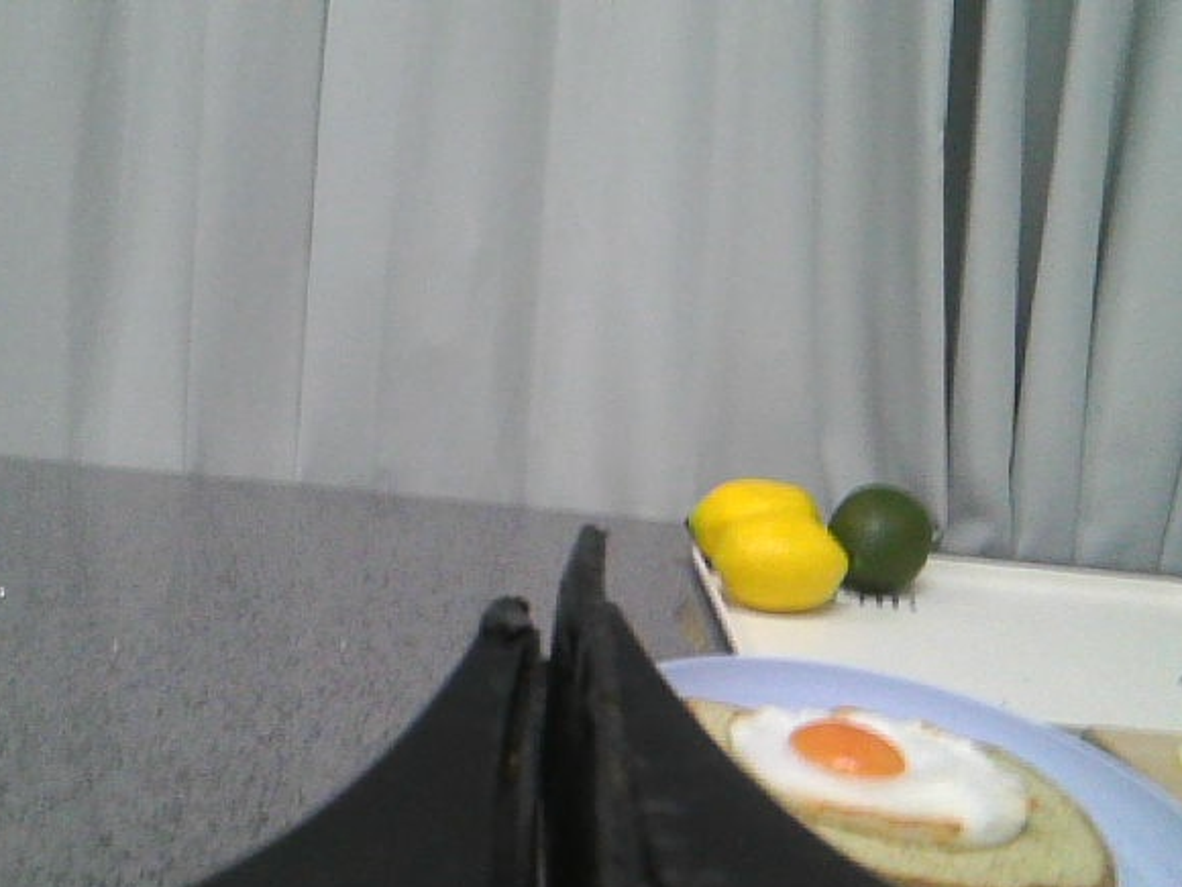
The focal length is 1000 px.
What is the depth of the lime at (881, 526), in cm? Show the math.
Physical size ≈ 7.2 cm
Edges: (881, 484), (881, 592)
Apparent size = 592 - 484 = 108 px
Distance from the camera = focal length × physical size / apparent size = 1000 × 7.2 / 108 = 66.7 cm
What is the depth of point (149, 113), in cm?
75.6
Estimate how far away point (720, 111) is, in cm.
75.5
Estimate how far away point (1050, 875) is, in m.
0.318
